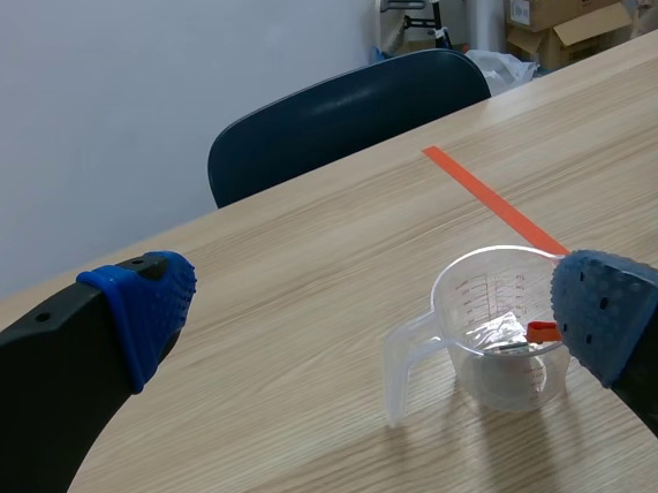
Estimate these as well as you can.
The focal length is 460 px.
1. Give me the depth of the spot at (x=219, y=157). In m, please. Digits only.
0.632
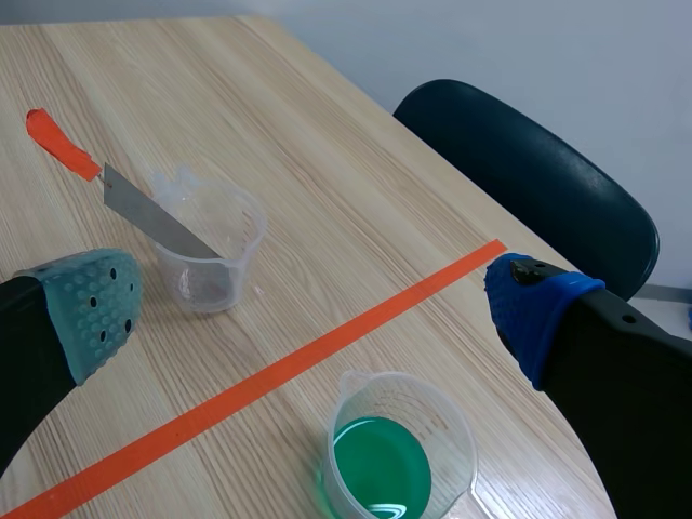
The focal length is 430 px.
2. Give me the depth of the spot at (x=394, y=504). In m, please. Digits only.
0.291
